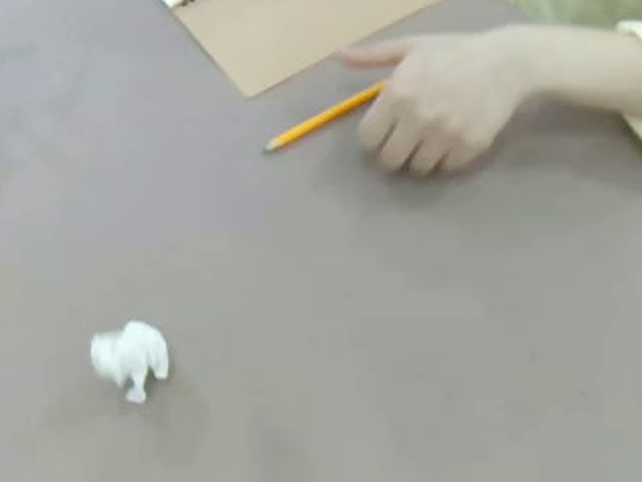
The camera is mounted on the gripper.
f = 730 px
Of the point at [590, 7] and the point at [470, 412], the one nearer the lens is the point at [470, 412].
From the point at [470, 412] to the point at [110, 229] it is 12 inches.
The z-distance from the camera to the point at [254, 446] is 18 inches.
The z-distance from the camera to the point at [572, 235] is 20 inches.
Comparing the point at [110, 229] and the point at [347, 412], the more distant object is the point at [110, 229].
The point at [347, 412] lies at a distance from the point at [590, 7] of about 18 inches.
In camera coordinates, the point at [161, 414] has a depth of 18 inches.
